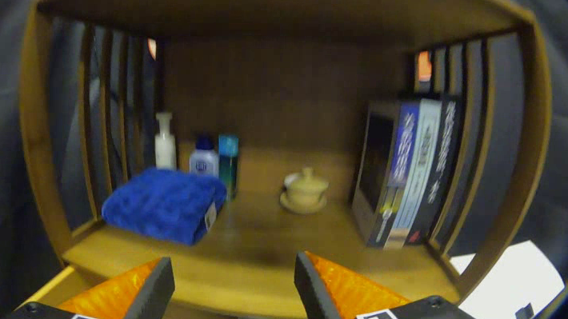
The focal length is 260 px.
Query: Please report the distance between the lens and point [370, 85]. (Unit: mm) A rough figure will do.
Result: 508 millimetres.
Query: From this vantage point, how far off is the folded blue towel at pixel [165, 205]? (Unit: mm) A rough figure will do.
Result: 356 millimetres.
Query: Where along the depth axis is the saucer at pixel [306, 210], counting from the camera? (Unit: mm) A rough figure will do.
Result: 487 millimetres.
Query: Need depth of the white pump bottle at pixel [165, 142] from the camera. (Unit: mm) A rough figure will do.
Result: 500 millimetres.
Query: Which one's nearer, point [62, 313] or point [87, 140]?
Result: Point [62, 313].
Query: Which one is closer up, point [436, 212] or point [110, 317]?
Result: Point [110, 317].
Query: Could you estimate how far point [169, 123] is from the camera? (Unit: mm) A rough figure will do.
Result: 498 millimetres.
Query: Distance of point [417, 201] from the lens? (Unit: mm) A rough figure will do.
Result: 347 millimetres.
